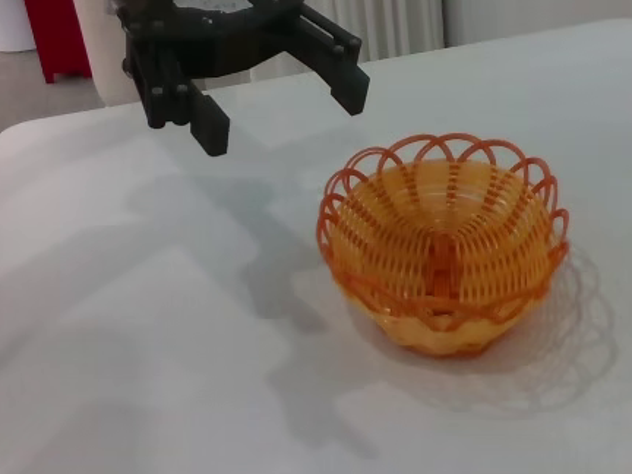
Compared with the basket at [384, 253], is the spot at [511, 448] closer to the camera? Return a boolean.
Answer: True
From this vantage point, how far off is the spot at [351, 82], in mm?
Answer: 443 mm.
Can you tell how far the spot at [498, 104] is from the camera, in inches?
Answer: 26.4 in.
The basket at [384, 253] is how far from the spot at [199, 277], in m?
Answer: 0.110 m.
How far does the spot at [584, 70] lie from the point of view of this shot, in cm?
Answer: 71.3 cm.
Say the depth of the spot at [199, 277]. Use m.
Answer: 0.503 m.
